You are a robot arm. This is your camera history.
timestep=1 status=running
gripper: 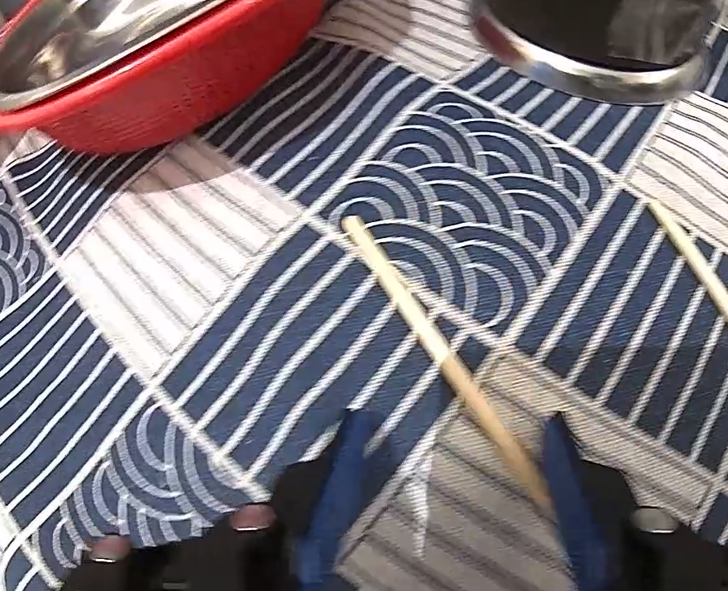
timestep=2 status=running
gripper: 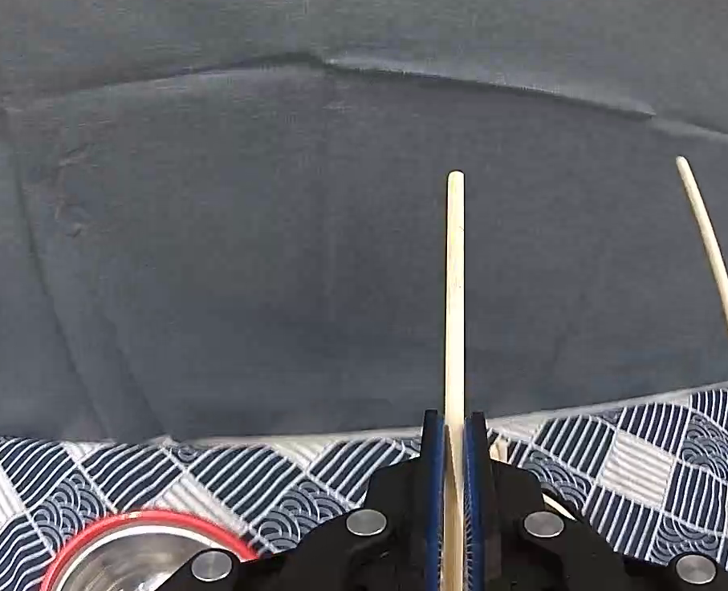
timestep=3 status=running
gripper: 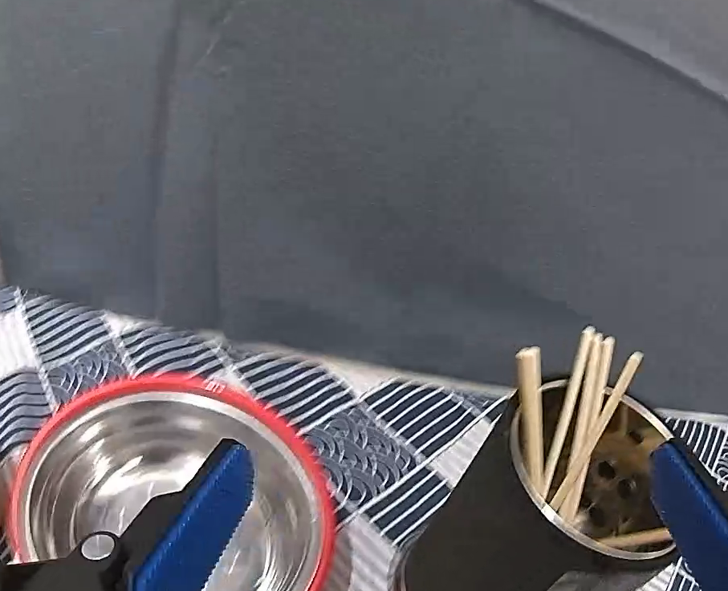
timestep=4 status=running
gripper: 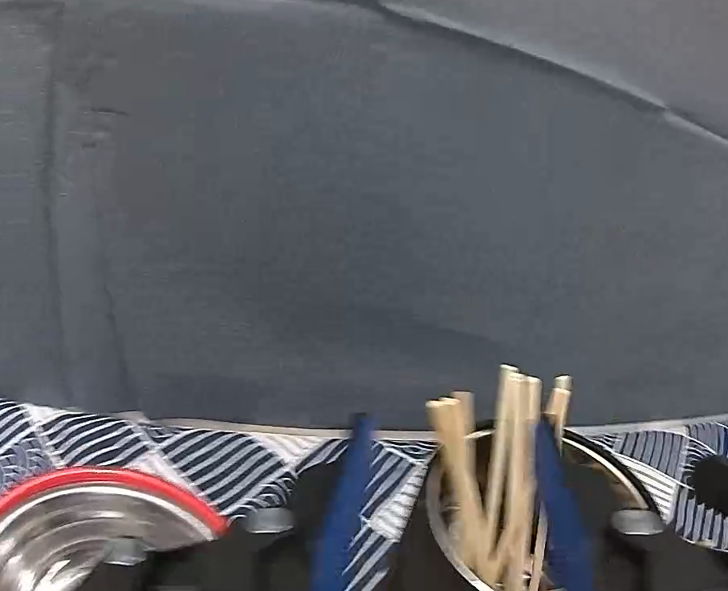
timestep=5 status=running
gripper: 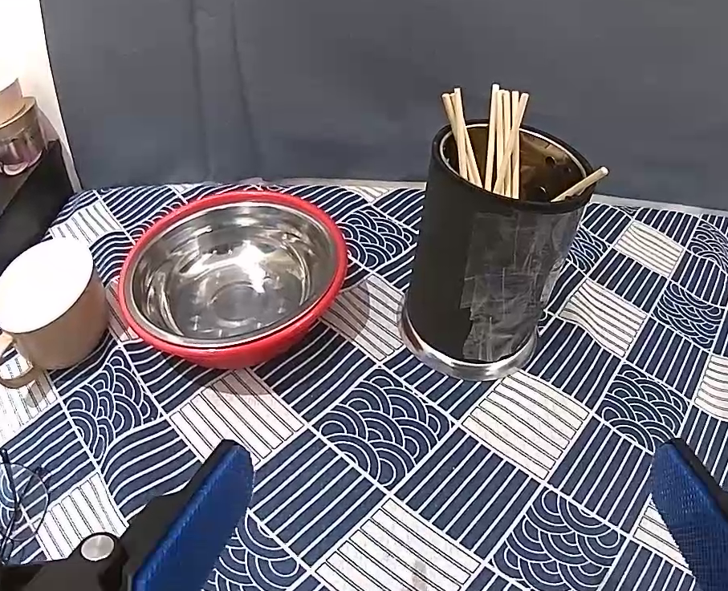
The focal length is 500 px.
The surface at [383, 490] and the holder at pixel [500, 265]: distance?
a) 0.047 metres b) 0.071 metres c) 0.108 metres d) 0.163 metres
d
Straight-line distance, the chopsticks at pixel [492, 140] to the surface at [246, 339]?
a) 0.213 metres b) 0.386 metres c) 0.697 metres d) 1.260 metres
a
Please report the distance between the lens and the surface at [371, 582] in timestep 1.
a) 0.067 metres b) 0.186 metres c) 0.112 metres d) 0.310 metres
c
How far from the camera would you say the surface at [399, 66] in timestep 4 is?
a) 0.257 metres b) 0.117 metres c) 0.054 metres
a
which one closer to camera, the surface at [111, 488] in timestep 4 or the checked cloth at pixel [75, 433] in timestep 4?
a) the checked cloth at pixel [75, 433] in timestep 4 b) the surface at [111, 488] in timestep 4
b
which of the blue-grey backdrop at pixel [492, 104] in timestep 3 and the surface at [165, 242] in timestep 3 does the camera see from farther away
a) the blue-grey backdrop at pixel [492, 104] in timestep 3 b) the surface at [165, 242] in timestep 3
b
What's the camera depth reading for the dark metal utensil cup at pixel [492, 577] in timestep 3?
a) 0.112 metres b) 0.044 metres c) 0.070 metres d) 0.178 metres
d
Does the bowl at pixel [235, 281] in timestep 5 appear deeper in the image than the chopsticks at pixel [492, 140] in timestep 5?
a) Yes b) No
a
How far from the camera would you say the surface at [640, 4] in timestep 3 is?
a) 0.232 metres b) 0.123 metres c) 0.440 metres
a
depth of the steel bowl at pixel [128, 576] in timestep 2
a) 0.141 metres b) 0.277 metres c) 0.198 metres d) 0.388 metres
b
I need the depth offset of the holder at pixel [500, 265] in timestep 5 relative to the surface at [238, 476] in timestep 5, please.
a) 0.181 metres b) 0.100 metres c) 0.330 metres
a
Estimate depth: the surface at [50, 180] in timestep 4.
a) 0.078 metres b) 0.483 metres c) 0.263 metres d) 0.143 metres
c
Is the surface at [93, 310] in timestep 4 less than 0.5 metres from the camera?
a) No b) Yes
b
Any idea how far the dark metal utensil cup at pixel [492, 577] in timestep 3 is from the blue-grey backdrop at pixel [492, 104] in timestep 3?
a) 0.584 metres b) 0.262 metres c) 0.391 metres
b
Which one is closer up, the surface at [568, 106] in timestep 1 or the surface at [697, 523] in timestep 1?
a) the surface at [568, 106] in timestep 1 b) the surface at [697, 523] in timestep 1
b
